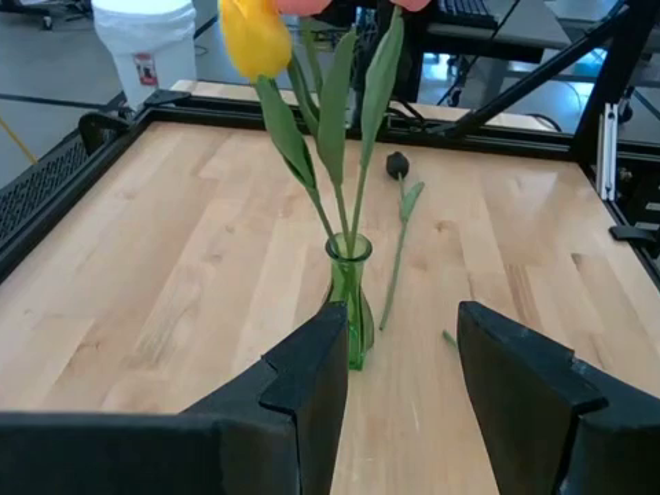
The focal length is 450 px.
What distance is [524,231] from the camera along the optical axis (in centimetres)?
58.1

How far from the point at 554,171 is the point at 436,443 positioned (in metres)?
0.538

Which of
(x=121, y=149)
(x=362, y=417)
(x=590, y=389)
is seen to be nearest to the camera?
(x=590, y=389)

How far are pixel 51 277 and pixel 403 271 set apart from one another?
0.377m

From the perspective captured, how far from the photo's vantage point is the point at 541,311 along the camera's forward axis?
47.2 centimetres

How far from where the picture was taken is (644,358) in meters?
0.425

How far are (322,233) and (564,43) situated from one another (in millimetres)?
891

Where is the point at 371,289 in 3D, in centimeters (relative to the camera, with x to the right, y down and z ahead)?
(4.7, 4.6, 49.0)

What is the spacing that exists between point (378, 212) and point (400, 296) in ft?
0.509

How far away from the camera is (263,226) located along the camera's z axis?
22.30 inches

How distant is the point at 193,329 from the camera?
0.440m

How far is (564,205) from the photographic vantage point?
0.633m

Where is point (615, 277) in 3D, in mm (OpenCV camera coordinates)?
(350, 36, 517)

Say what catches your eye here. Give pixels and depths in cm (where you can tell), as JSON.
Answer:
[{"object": "black tulip", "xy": [399, 164], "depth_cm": 66.3}, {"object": "yellow tulip", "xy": [255, 33], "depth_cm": 20.5}, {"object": "green glass vase", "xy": [349, 297]}]

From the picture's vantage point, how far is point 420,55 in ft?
3.754

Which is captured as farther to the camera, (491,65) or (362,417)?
(491,65)

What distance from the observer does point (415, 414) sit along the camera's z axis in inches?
14.79

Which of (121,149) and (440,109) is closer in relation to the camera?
(121,149)
